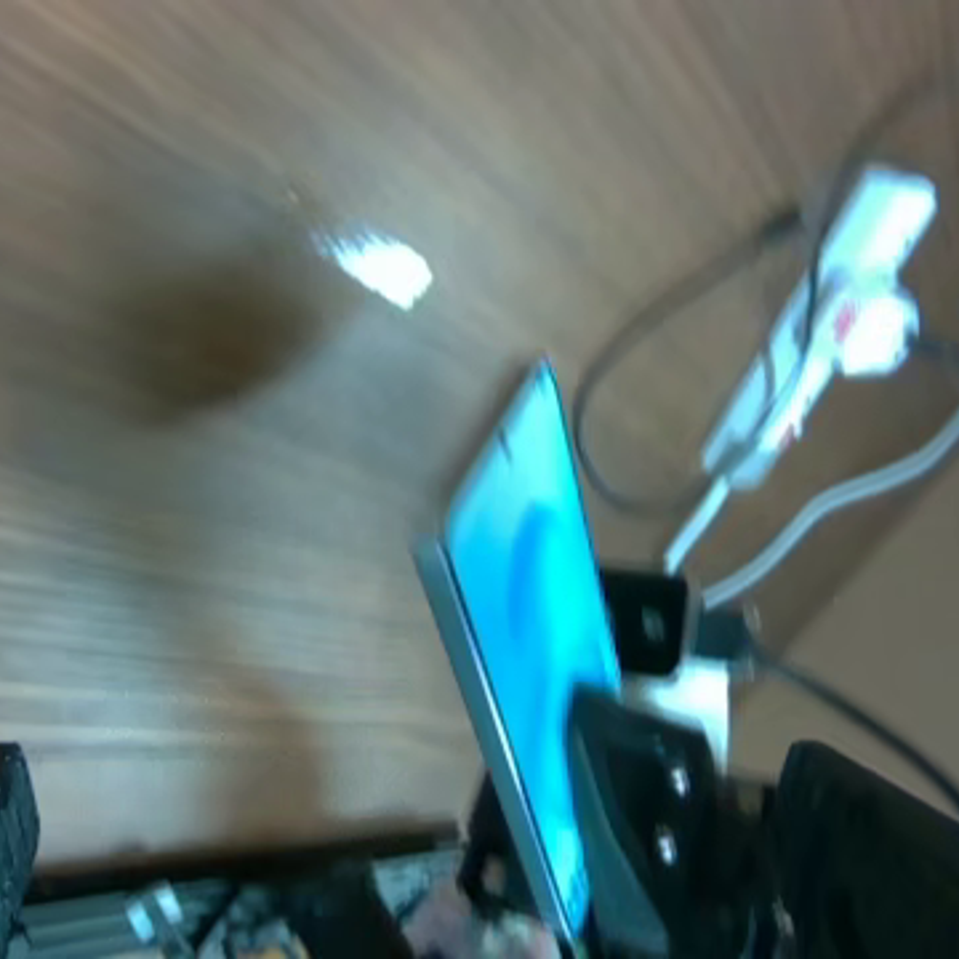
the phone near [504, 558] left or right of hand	Right.
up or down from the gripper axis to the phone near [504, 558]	Down.
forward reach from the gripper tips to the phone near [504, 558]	8.7 cm.
